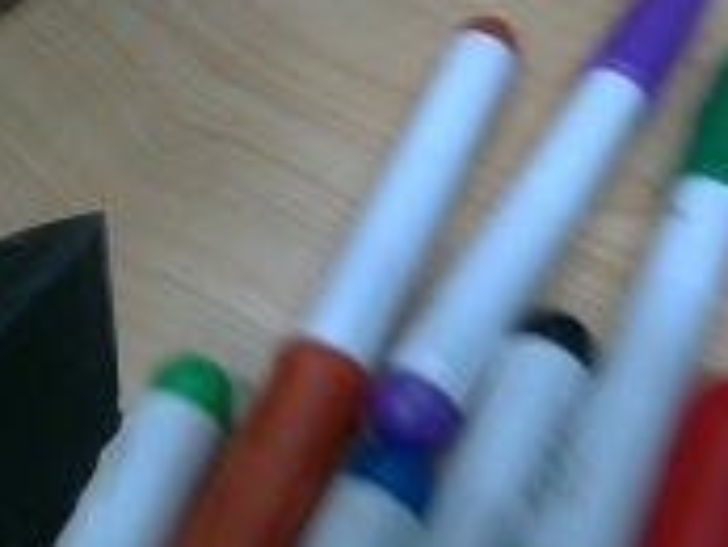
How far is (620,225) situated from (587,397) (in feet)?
0.15

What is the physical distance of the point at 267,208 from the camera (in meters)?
0.18

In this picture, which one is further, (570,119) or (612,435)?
(570,119)

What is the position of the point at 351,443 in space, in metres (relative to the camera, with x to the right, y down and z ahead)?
(-0.002, 0.027, 0.149)

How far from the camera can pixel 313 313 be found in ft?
0.51

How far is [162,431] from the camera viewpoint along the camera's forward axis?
0.14 metres

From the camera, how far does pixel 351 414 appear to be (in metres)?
0.15

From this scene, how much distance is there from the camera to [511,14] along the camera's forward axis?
0.706ft

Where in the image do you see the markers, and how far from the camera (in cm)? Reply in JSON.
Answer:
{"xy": [544, 216], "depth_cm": 16.9}

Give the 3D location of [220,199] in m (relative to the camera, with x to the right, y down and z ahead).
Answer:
(-0.029, -0.015, 0.184)

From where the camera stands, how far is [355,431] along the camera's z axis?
0.15 m

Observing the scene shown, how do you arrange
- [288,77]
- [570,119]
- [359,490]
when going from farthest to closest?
[288,77] > [570,119] > [359,490]

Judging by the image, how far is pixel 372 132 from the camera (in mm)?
195

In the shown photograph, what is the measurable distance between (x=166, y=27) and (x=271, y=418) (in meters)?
0.11

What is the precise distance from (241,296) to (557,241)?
0.06 metres

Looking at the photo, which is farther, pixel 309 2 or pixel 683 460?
pixel 309 2

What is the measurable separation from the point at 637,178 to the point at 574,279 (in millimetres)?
30

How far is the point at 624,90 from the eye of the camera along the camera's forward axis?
0.606ft
